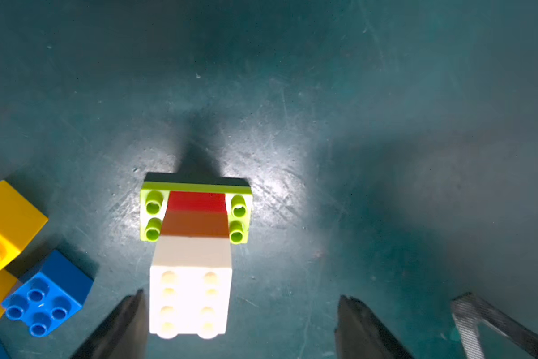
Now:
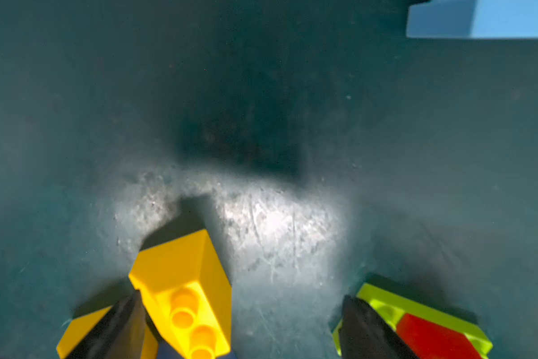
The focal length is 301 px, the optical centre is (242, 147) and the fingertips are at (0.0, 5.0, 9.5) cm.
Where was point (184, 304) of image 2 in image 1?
out of view
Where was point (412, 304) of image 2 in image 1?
[178, 185]
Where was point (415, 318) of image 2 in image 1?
[180, 193]
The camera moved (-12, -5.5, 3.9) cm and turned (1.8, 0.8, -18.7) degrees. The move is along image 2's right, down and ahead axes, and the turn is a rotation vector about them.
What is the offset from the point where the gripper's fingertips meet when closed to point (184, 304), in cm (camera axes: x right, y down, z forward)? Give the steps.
In image 1: out of view, so can't triangulate
Estimated depth ≈ 9.9 cm
Right of the camera ≈ -1.9 cm
Down from the camera ≈ 4.8 cm
From the fingertips = (right, down, depth) - fingertips = (-1.9, 4.8, 9.9) - (0.0, 5.0, 9.5) = (-1.9, -0.2, 0.4) cm
Would the fingertips close on that exact spot? yes
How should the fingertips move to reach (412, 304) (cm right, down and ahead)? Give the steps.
In image 1: (178, 185)
Lens distortion: small
With the camera's turn undone = (178, 185) rotated by (-1.8, -0.8, 18.7) degrees = (163, 171)
Shift in x = 163 - 412 = -249 px
Pixels from centre = 163 - 242 = -79 px
Depth = (focal length · move right - pixels from centre · move ahead) / shift = (301 · (-12) - (-79) · 3.9) / (-249) = (-3612 - (-308.1)) / (-249) = -3303.9 / (-249) = 13.3 cm
Right of the camera ≈ 7.5 cm
Down from the camera ≈ 6.5 cm
From the fingertips = (right, down, depth) - fingertips = (7.5, 6.5, 13.3) - (0.0, 5.0, 9.5) = (7.5, 1.5, 3.8) cm
Would the fingertips close on that exact spot? no
